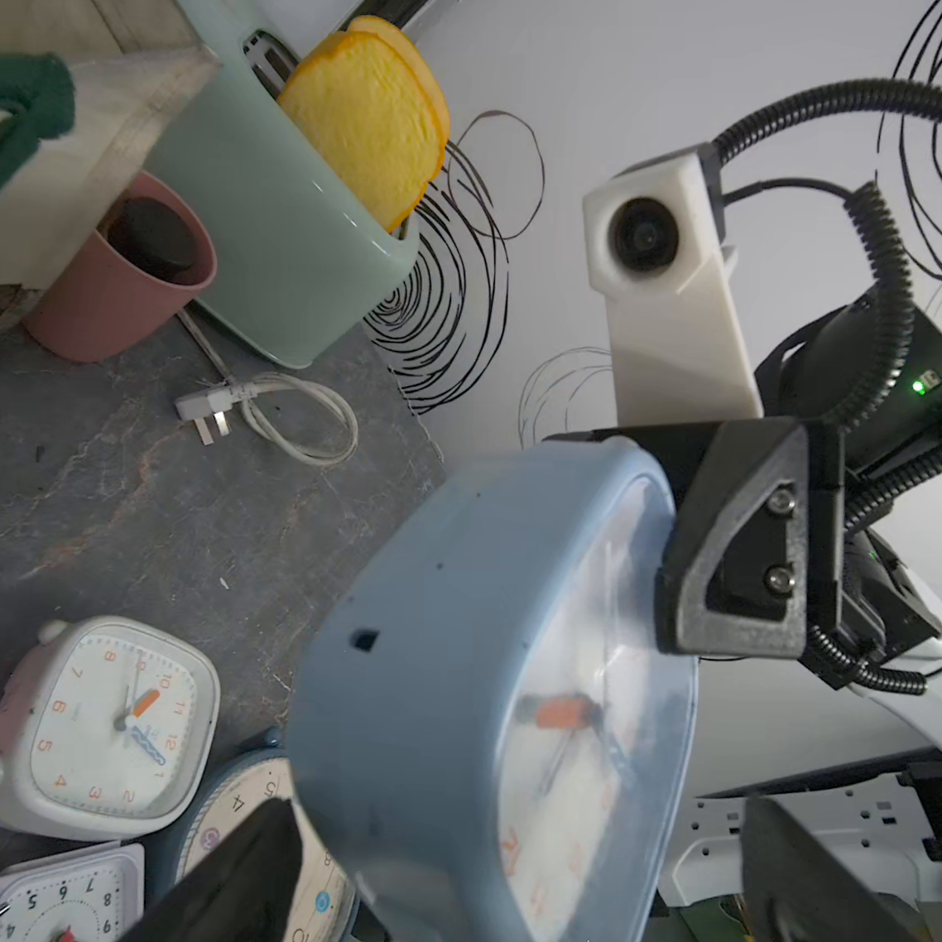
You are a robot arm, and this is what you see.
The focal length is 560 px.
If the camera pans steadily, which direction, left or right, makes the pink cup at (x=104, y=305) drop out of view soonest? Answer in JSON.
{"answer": "right"}
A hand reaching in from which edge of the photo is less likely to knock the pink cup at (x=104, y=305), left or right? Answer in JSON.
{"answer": "right"}
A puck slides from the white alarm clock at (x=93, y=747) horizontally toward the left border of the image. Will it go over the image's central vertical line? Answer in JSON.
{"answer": "no"}
